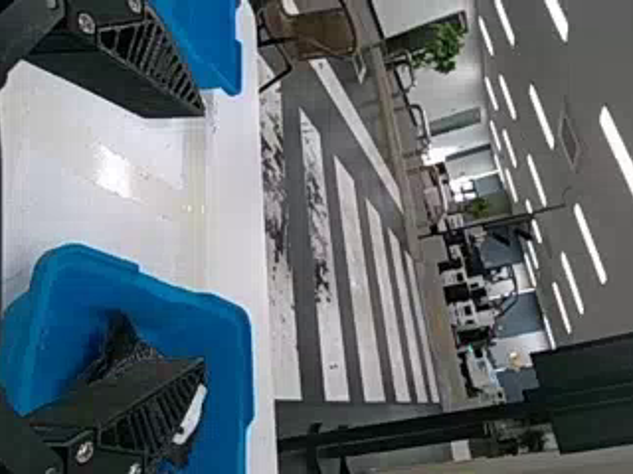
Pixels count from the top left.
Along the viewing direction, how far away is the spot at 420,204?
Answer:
7471 mm
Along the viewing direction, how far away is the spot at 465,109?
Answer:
7457 mm
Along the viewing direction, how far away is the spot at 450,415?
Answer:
1465 mm
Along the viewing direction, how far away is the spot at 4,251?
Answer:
354 mm
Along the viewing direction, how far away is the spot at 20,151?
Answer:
387 mm
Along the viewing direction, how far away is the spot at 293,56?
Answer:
2285 mm
